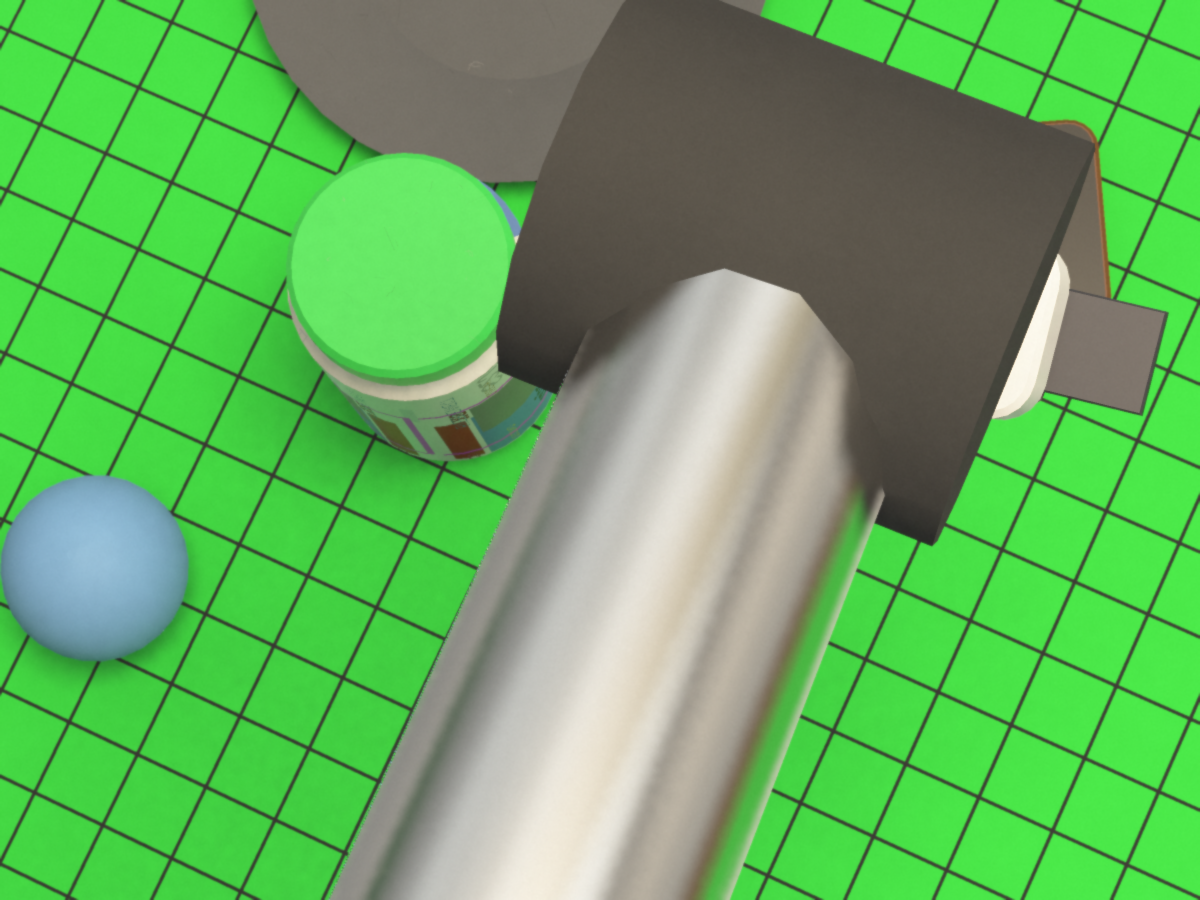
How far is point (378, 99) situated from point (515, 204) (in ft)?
0.19

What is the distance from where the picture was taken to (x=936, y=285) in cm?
45.5

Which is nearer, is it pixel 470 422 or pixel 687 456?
pixel 687 456

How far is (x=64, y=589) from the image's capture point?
93.4 cm

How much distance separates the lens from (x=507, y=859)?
413 mm

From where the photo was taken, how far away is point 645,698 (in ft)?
1.40

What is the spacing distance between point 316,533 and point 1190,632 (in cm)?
28.3

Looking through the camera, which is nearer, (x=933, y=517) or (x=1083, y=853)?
(x=933, y=517)

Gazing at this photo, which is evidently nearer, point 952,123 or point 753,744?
point 753,744

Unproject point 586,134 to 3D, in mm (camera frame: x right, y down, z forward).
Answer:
(-2, -48, 464)

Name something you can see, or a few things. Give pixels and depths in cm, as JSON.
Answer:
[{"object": "jar", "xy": [412, 304], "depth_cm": 87.2}]

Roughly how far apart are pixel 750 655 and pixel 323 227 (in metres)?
0.46

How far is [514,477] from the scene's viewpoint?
0.99 metres

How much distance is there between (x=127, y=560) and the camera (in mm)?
937

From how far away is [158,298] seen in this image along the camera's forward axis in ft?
3.31

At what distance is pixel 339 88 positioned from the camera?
100.2 centimetres

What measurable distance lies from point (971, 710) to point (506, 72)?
10.26 inches

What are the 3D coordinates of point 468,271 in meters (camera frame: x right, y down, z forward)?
(-0.038, -0.051, 0.873)
